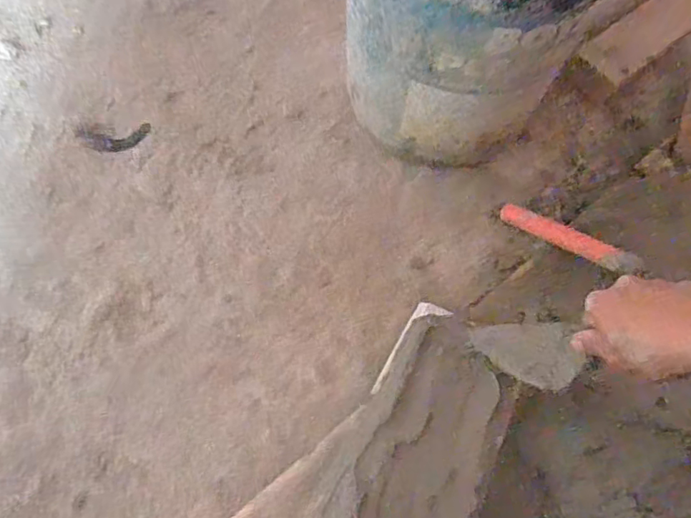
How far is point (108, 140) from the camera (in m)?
0.692
